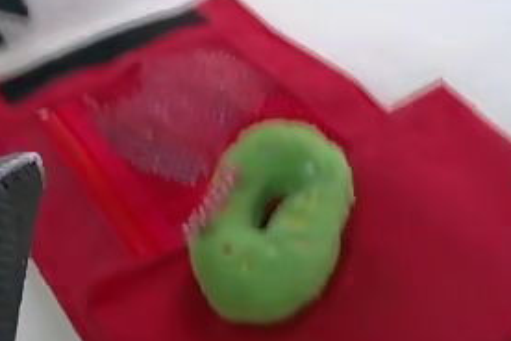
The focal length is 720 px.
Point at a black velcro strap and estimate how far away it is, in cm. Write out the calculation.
Pixel: (113, 45)
Opposite edges: (1, 94), (196, 11)
Apparent span = √((196 − 1)² + (94 − 11)²) = 212 px
Real span ≈ 12.1 cm
Distance = focal length × real span ÷ apparent span = 720 × 12.1 ÷ 212 = 41.1 cm
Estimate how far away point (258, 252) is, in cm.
24.9
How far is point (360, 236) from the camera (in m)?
0.293
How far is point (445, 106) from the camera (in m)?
0.347
